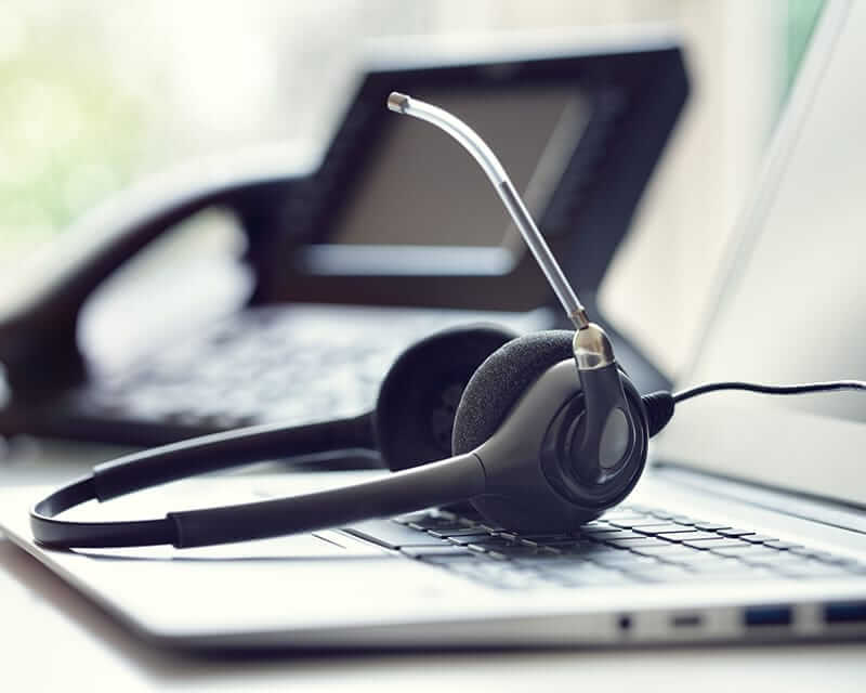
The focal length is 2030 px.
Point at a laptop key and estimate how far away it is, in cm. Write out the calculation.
Location: (392, 534)
Endpoints: (344, 527), (446, 543)
Apparent size = √((446 − 344)² + (543 − 527)²) = 103 px
Real size ≈ 3.0 cm
Depth = focal length × real size / apparent size = 2030 × 3.0 / 103 = 59.1 cm
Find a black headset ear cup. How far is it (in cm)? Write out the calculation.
Location: (430, 393)
Endpoints: (384, 461), (477, 325)
Apparent size = √((477 − 384)² + (461 − 325)²) = 165 px
Real size ≈ 5.3 cm
Depth = focal length × real size / apparent size = 2030 × 5.3 / 165 = 65.2 cm
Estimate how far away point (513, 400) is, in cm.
57.3
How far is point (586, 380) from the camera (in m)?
0.562
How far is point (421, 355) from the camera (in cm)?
64.7
